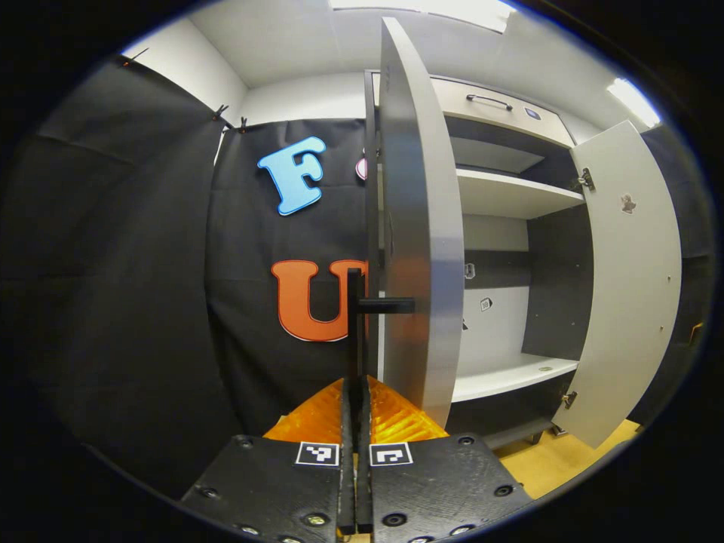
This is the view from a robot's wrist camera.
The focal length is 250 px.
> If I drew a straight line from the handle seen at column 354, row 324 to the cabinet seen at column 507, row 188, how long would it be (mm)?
407 mm
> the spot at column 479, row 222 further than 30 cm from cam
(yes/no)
Yes
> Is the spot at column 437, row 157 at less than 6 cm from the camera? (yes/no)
No
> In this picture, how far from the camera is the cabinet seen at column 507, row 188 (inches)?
14.0 in
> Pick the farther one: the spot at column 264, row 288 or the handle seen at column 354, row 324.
The spot at column 264, row 288
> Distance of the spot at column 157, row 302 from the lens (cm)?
50.9 cm
